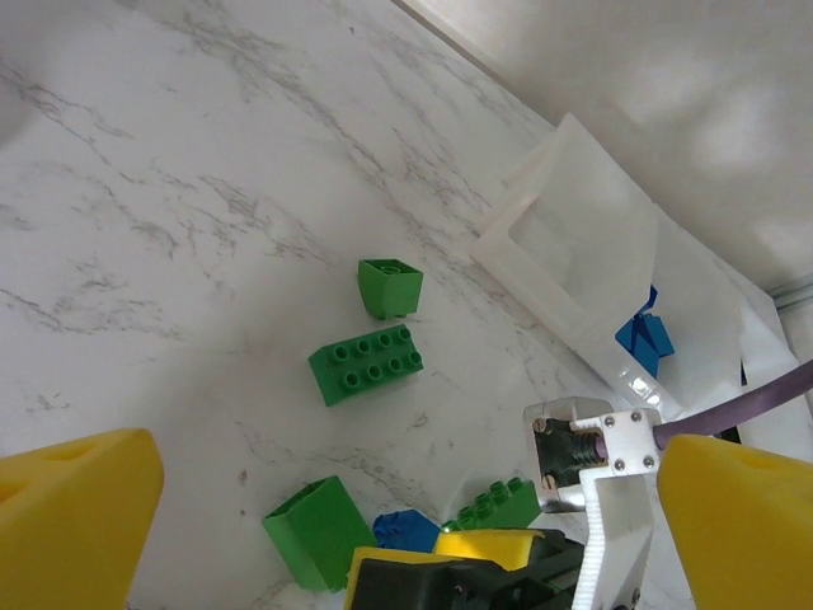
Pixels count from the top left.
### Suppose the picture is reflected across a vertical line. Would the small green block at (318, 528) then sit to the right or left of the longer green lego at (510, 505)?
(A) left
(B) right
B

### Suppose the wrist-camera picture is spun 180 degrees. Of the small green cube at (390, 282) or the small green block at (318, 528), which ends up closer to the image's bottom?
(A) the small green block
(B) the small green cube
B

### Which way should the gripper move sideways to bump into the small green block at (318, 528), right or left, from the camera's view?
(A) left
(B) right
A

